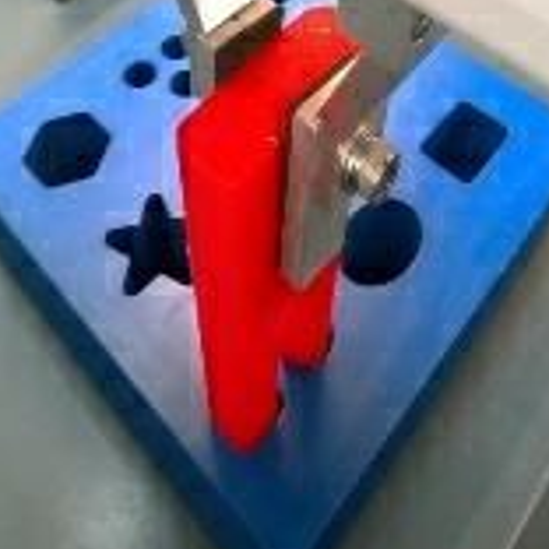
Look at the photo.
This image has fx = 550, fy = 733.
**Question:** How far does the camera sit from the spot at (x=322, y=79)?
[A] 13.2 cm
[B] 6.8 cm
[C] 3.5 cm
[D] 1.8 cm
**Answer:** [A] 13.2 cm

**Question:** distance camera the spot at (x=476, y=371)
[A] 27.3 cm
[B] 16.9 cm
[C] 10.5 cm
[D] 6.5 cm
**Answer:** [A] 27.3 cm

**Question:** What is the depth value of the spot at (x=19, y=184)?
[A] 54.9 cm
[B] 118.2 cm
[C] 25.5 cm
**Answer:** [C] 25.5 cm

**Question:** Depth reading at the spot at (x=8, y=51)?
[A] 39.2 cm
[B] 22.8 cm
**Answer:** [A] 39.2 cm

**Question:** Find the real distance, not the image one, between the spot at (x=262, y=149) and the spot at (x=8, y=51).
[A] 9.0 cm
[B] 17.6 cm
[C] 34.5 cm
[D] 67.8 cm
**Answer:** [C] 34.5 cm

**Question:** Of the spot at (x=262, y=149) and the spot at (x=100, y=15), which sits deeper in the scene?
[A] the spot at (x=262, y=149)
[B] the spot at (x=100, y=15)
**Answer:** [B] the spot at (x=100, y=15)

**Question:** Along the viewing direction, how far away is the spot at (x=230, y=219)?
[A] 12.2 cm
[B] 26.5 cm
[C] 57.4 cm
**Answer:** [A] 12.2 cm

